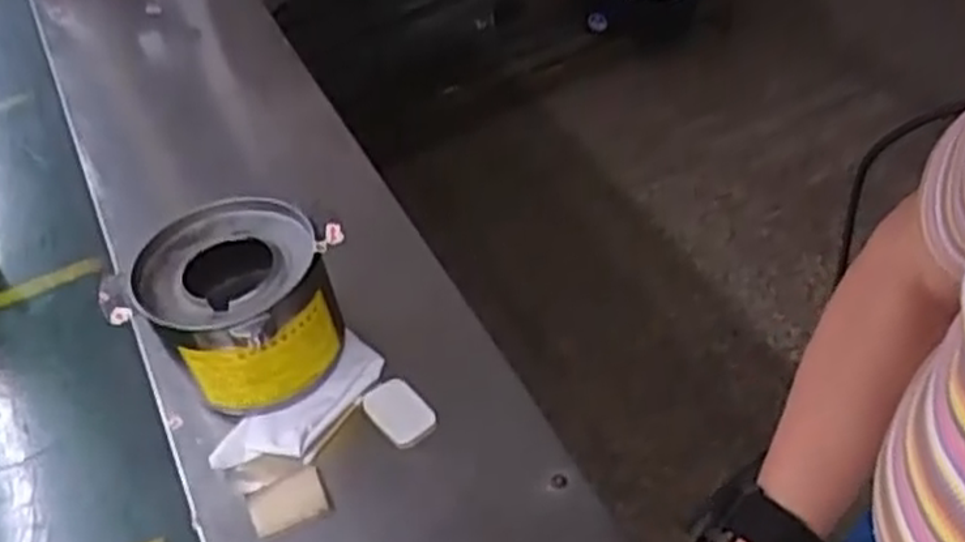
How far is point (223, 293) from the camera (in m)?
0.684
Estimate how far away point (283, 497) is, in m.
0.684
